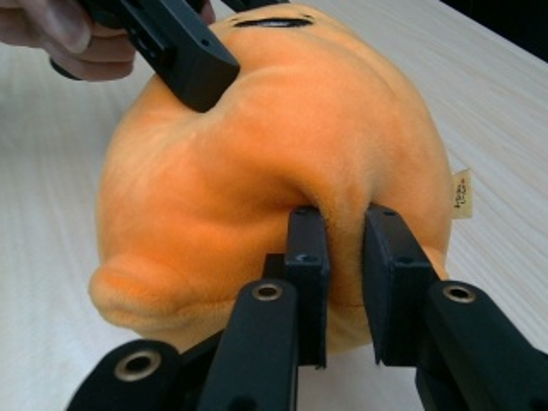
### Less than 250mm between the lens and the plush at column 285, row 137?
yes

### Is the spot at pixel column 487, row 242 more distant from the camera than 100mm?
yes

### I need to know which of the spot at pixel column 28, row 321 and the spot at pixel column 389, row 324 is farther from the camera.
The spot at pixel column 28, row 321 is more distant.

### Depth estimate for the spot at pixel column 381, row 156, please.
Depth: 123mm.

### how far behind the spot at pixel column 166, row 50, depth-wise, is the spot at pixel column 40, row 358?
77mm, approximately.

